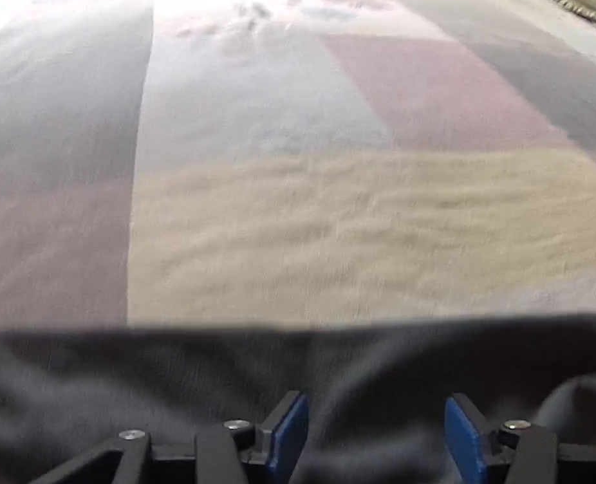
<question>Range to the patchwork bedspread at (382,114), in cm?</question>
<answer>Roughly 35.0 cm from the viewpoint.</answer>
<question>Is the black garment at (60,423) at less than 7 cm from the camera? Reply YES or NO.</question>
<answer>NO.</answer>
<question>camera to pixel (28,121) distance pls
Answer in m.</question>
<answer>Maybe 0.329 m.</answer>
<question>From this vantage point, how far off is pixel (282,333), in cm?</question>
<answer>19.6 cm or so.</answer>
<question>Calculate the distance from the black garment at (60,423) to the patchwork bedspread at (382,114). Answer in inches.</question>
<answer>Approximately 11.6 in.</answer>
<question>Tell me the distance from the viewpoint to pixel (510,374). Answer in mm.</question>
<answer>187 mm, roughly.</answer>
